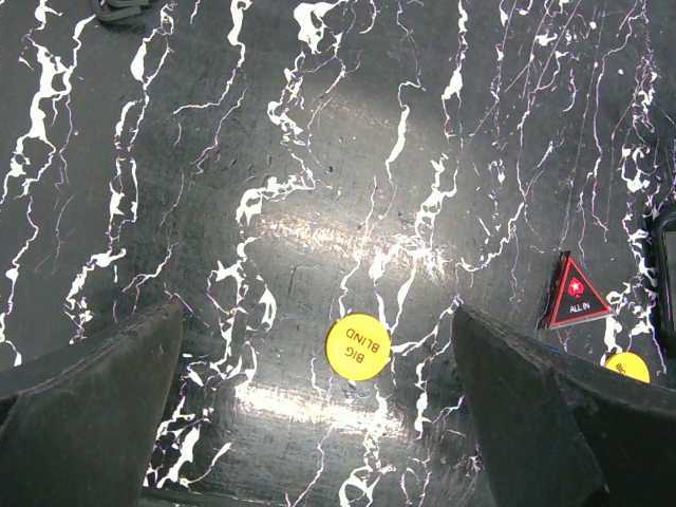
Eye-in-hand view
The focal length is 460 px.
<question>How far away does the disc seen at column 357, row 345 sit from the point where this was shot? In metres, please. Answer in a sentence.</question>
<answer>The disc seen at column 357, row 345 is at a depth of 0.340 m.</answer>
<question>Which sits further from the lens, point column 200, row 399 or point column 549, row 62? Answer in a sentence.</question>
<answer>In terms of distance to the camera, between point column 549, row 62 and point column 200, row 399 the larger belongs to point column 549, row 62.</answer>
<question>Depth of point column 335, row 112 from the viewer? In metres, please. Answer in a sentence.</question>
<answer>The estimated depth of point column 335, row 112 from the camera is 0.349 m.</answer>
